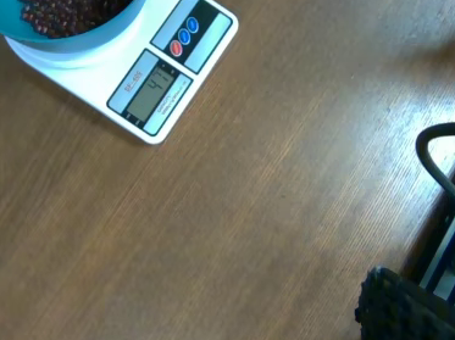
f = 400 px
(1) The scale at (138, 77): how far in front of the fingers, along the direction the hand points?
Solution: about 0.296 m
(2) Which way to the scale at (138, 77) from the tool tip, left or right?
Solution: left
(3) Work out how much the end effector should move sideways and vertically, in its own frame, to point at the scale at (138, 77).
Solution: 0.043 m left, then 0.035 m down
